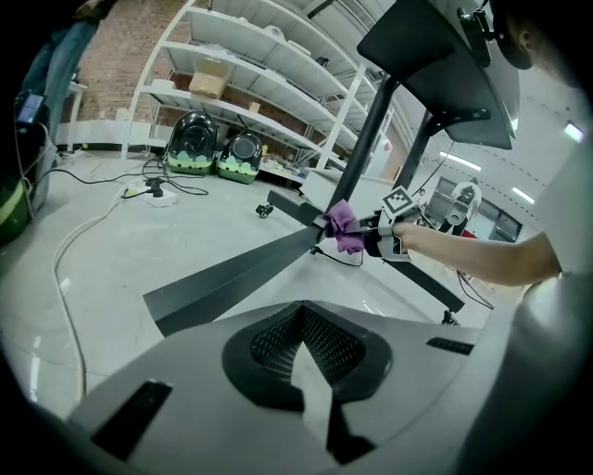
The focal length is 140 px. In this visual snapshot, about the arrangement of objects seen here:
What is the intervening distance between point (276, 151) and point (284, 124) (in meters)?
0.41

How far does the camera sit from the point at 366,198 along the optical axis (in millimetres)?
893

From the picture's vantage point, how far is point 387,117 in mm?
1711

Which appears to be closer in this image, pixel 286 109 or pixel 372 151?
pixel 286 109

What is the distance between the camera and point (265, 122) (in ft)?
3.55

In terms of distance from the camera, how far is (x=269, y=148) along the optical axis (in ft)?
5.91

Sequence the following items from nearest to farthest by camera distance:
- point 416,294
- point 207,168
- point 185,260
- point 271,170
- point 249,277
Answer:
point 249,277 < point 185,260 < point 416,294 < point 207,168 < point 271,170

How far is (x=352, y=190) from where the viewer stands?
0.38 metres

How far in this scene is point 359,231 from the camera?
1.105 ft

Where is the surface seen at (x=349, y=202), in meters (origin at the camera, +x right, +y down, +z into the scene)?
(0.382, -0.235, 0.995)

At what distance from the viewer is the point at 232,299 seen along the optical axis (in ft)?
0.40

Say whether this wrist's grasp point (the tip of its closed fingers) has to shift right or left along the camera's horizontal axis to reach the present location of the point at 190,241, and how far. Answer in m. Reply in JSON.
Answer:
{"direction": "left", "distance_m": 0.268}

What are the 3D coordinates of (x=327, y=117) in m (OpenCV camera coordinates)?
(0.340, -1.371, 1.342)

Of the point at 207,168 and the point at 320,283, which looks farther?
the point at 207,168

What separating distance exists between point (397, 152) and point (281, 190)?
4267 millimetres

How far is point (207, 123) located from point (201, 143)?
0.13 metres

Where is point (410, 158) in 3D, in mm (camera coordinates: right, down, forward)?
(377, -256, 360)

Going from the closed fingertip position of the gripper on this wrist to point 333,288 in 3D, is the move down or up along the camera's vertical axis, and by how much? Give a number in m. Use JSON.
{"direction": "down", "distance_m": 0.088}

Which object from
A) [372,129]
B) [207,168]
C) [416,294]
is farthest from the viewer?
[207,168]

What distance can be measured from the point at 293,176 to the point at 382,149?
1.85 m

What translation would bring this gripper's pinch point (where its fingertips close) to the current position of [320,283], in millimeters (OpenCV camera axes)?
(48, 73, 236)

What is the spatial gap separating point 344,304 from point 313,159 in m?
2.31

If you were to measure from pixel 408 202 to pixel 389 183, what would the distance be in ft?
2.18

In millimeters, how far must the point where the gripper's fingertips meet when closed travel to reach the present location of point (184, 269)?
248

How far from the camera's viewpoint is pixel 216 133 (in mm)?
728

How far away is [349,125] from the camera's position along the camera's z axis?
2113 millimetres

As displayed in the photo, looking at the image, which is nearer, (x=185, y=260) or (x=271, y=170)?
(x=185, y=260)
